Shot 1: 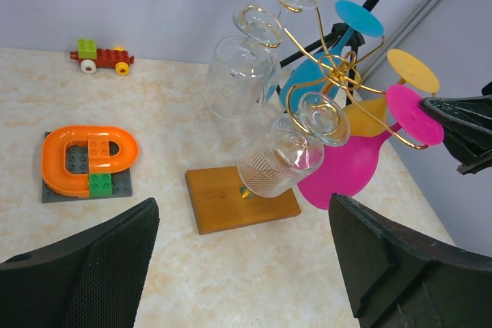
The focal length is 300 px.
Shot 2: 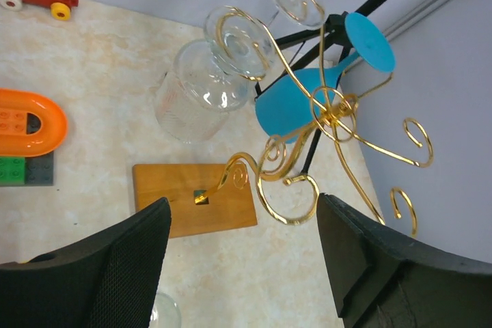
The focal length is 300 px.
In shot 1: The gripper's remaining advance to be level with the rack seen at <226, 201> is 21.5 cm.
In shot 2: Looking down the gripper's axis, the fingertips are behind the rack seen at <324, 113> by 12.9 cm.
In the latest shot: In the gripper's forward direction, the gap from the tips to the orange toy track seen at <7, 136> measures 18.6 cm.
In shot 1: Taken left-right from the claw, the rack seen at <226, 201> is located 3.9 cm to the left.
